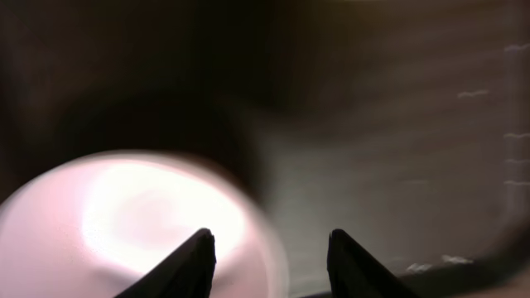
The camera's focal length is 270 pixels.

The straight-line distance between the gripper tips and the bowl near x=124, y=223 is 95 mm.
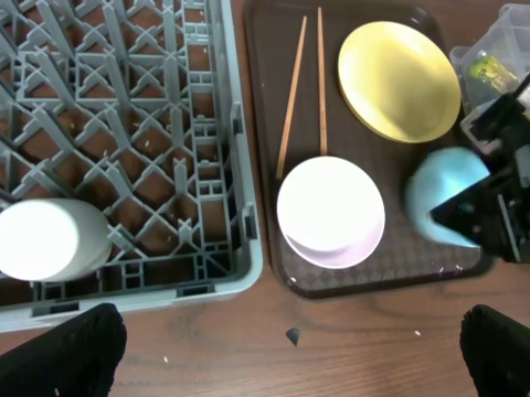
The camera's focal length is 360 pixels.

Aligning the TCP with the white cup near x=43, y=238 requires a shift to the left.
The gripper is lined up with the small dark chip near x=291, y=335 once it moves 4 mm right and 225 mm down.
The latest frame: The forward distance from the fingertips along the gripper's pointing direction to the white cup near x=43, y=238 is 140 mm.
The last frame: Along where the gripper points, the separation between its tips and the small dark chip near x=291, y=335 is 206 mm.
